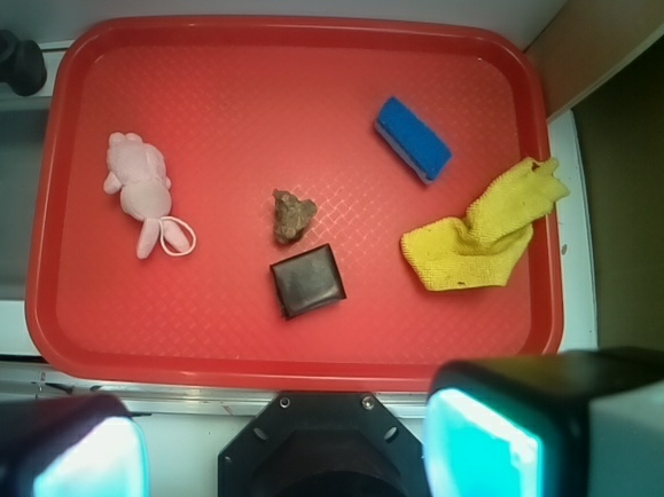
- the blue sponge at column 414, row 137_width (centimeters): 3.2
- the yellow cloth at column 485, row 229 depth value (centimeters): 26.9
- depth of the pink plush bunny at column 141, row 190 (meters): 0.270
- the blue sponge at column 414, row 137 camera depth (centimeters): 29.1
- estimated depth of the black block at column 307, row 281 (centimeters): 27.3
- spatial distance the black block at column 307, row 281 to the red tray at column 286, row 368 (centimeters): 6.7
